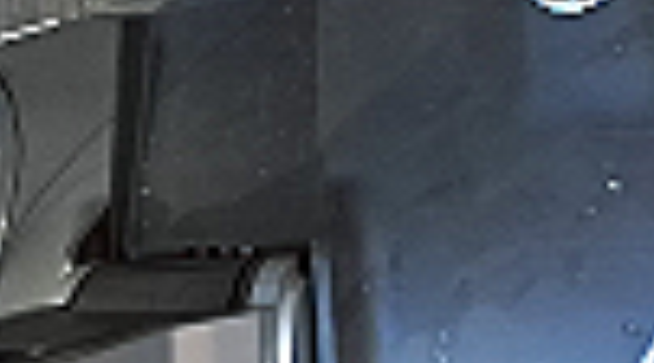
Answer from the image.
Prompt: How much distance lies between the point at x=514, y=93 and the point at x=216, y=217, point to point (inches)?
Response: 9.7 in

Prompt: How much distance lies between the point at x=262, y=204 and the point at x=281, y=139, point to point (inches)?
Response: 2.3 in

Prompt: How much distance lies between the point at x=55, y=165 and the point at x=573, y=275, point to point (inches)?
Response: 16.9 in

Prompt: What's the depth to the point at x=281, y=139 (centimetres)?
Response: 48.2 cm

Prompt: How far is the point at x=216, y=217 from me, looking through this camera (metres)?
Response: 0.476 m

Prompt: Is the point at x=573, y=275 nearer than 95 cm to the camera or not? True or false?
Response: true

